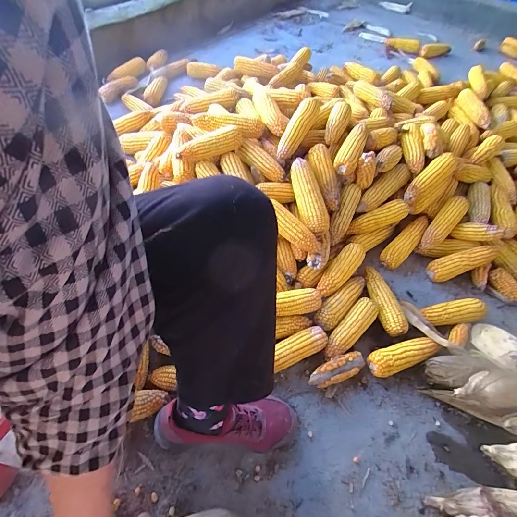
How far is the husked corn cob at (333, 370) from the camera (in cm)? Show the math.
Edges: (307, 382), (363, 357)
Physical size ~ 12.7 cm
Apparent size = sqrt((363 - 307)**2 + (382 - 357)**2) = 61 px
Focal length ~ 320 px
Depth = focal length * physical size / apparent size = 320 * 12.7 / 61 = 66.6 cm
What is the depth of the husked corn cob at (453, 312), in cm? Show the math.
Edges: (422, 316), (486, 307)
Physical size ~ 15.2 cm
Apparent size = sqrt((486 - 422)**2 + (316 - 307)**2) = 65 px
Depth = focal length * physical size / apparent size = 320 * 15.2 / 65 = 74.8 cm
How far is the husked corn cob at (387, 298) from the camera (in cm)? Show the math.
Edges: (369, 266), (399, 335)
Physical size ~ 17.9 cm
Apparent size = sqrt((399 - 369)**2 + (335 - 266)**2) = 75 px
Depth = focal length * physical size / apparent size = 320 * 17.9 / 75 = 76.4 cm
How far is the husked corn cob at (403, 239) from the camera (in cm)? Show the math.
Edges: (428, 219), (383, 265)
Physical size ~ 16.9 cm
Apparent size = sqrt((428 - 383)**2 + (265 - 219)**2) = 64 px
Depth = focal length * physical size / apparent size = 320 * 16.9 / 64 = 84.5 cm
